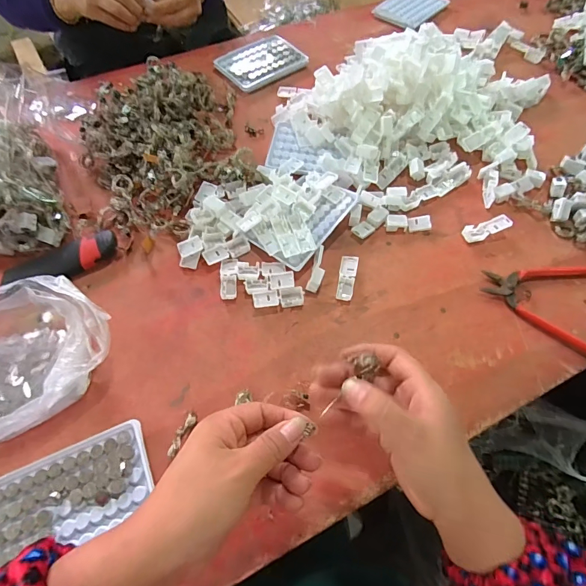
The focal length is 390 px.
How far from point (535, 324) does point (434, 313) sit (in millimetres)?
105

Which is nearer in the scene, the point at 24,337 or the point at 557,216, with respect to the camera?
the point at 24,337

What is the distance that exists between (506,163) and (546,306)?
0.210 metres

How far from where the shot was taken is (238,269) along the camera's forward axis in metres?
0.453

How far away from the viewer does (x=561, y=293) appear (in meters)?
0.443

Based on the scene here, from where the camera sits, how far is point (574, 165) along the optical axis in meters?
0.515

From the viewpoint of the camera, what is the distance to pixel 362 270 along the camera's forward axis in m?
0.458

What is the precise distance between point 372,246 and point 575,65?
48.4 centimetres

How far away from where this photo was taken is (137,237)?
0.479 meters

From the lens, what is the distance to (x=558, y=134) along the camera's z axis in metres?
0.587

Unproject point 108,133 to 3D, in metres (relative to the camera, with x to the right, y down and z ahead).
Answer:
(-0.250, -0.216, 0.540)

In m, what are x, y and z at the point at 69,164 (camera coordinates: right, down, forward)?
(-0.305, -0.175, 0.545)

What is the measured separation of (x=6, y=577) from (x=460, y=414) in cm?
34.9

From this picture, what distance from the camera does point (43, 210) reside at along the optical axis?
0.462m

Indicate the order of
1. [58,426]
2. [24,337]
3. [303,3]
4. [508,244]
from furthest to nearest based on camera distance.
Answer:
[303,3]
[508,244]
[24,337]
[58,426]

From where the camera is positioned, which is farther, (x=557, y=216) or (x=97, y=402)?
(x=557, y=216)

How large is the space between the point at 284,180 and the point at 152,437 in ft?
1.085

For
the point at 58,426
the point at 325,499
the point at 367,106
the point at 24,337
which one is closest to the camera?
the point at 325,499

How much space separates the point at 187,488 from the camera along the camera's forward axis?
0.227 metres

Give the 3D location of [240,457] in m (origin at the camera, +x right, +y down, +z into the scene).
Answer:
(-0.033, 0.103, 0.247)

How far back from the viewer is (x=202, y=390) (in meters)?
0.388

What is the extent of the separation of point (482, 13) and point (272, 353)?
757mm
